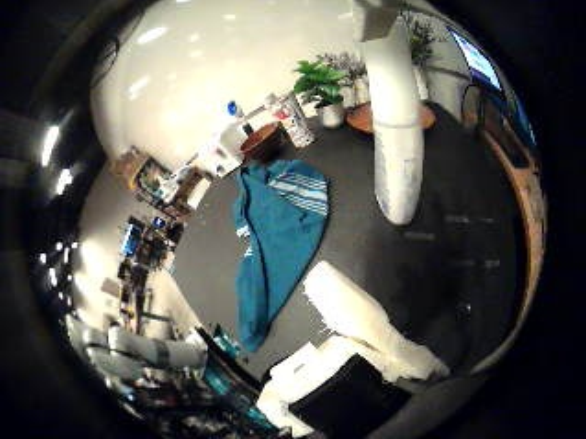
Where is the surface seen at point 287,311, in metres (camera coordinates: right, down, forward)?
(-0.009, 0.153, 0.207)

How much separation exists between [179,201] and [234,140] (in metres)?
0.94

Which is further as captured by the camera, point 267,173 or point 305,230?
point 267,173

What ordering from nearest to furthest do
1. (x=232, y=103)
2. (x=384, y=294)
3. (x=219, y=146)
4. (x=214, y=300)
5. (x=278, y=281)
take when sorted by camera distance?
(x=384, y=294), (x=278, y=281), (x=214, y=300), (x=232, y=103), (x=219, y=146)

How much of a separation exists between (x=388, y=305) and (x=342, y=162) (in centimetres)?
31.0

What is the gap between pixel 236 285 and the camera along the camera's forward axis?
0.27 metres

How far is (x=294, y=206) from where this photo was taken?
27.6cm

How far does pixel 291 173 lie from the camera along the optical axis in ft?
0.92

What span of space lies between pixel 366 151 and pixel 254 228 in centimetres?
32.9

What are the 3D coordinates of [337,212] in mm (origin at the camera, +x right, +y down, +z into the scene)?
(84, -14, 260)

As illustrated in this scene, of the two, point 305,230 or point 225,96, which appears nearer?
point 305,230

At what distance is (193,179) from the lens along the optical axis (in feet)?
3.87

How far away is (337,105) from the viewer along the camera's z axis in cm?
32.8

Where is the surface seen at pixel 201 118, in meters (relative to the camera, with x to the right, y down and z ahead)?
(-0.684, -0.747, 0.757)

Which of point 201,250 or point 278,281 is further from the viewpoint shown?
point 201,250

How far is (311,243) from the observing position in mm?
238

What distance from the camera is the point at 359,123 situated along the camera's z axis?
0.31 meters

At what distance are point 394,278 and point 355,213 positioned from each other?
0.412 ft

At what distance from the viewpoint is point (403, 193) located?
0.14 meters

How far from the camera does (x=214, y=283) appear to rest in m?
0.32

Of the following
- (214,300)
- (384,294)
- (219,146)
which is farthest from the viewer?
(219,146)

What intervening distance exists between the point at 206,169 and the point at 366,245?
1619mm

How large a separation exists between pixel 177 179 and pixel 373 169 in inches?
59.71
